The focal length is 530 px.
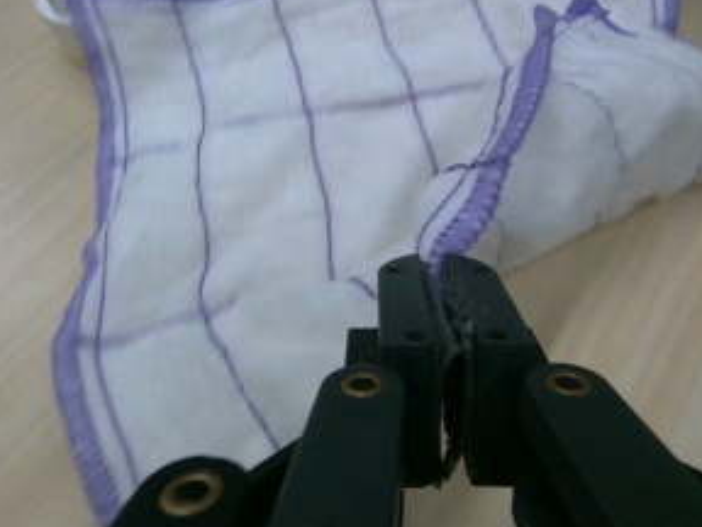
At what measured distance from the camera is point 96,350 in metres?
0.17

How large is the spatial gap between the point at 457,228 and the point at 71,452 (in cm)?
12.6

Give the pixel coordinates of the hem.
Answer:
(483, 176)

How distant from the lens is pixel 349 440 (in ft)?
0.20

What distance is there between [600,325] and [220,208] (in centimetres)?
13.7

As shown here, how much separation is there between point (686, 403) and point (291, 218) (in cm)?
14.0

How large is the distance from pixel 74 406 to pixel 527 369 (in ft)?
0.46

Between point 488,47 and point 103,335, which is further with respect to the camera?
point 488,47

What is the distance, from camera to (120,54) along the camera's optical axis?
0.805ft

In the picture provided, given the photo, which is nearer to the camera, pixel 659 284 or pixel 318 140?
pixel 659 284

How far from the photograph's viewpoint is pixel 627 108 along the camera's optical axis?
0.16 metres

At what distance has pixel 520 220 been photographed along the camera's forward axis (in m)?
0.16

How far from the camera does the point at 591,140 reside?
6.33 inches

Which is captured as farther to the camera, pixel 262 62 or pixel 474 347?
pixel 262 62

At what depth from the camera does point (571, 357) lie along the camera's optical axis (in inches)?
6.23

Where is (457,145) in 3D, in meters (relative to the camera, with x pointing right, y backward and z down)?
(0.043, -0.212, -0.048)

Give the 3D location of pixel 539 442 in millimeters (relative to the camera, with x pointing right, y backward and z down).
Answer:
(23, -63, 22)

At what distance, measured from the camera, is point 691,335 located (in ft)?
0.52
